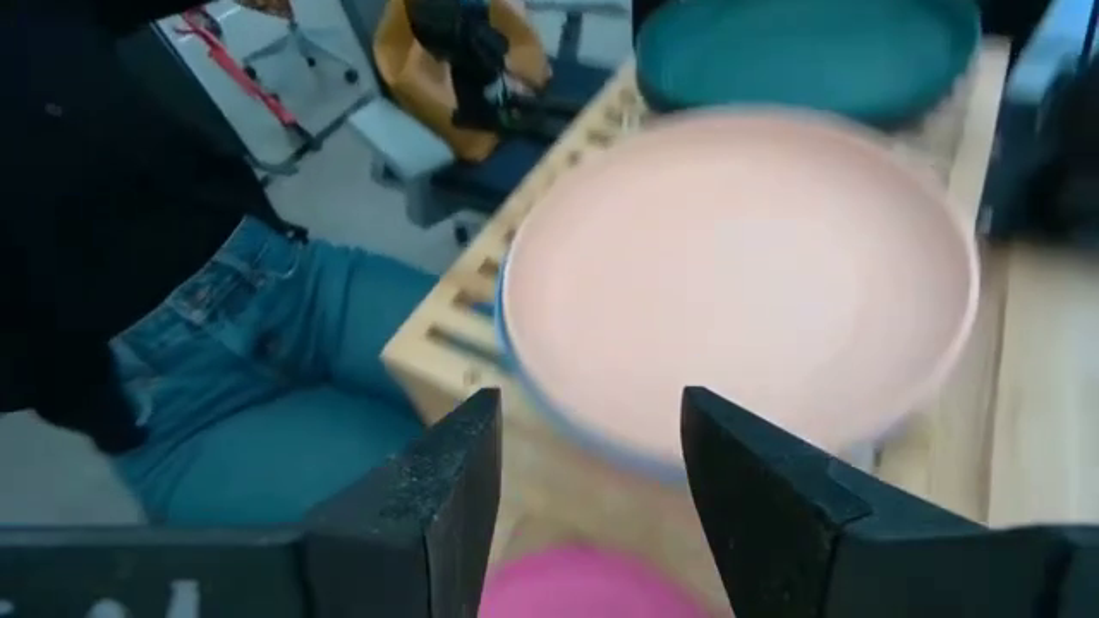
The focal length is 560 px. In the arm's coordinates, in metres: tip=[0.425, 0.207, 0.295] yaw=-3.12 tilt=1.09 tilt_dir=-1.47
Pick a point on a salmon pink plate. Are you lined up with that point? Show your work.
Salmon pink plate: at (742, 263)
Where the gripper would land if it went straight down: (622, 576)
Gap right in the picture ≈ 0.069 m
Gap up in the picture ≈ 0.139 m
Picture right, in the arm's axes = (cos(yaw), sin(yaw)) = (cos(-3.12), sin(-3.12)) = (-1.000, -0.022)
Picture up, in the arm's axes = (-sin(yaw), cos(yaw)) = (0.022, -1.000)
Move = gap right · picture right + gap up · picture up = 0.069 · (-1.000, -0.022) + 0.139 · (0.022, -1.000) = (-0.066, -0.141) m
Target = tip + move = (0.425, 0.207) + (-0.066, -0.141) = (0.359, 0.066) m
Length of the move = √((-0.066)² + (-0.141)²) = 0.156 m
Lined up (within 0.02 m)? 0.156 ≥ 0.02, so no
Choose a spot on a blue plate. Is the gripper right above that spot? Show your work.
Blue plate: at (861, 59)
Where the gripper would land if it went straight down: (622, 576)
Gap right in the picture ≈ 0.177 m
Gap up in the picture ≈ 0.297 m
Picture right, in the arm's axes = (cos(yaw), sin(yaw)) = (cos(-3.12), sin(-3.12)) = (-1.000, -0.022)
Picture up, in the arm's axes = (-sin(yaw), cos(yaw)) = (0.022, -1.000)
Move = gap right · picture right + gap up · picture up = 0.177 · (-1.000, -0.022) + 0.297 · (0.022, -1.000) = (-0.170, -0.301) m
Target = tip + move = (0.425, 0.207) + (-0.170, -0.301) = (0.255, -0.094) m
Length of the move = √((-0.170)² + (-0.301)²) = 0.346 m
Lined up (within 0.02 m)? 0.346 ≥ 0.02, so no
